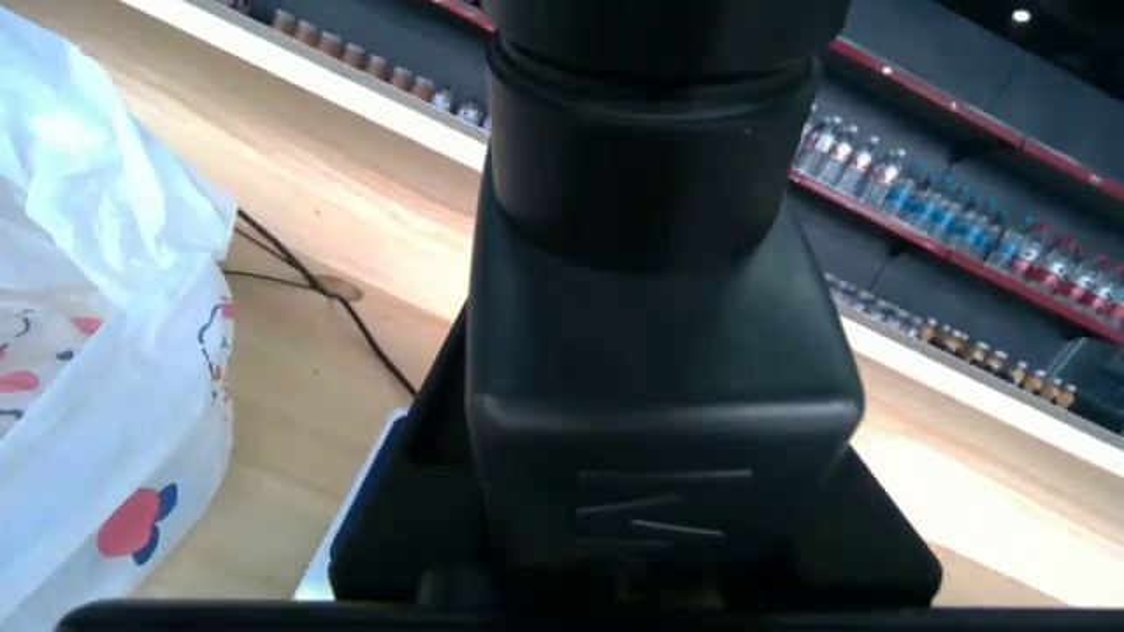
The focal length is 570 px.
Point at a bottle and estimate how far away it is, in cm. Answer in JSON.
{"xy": [861, 164], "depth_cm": 175.2}
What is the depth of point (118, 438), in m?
0.175
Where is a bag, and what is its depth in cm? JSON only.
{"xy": [115, 220], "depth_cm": 24.8}
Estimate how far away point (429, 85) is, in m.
1.573
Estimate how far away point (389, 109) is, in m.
0.410
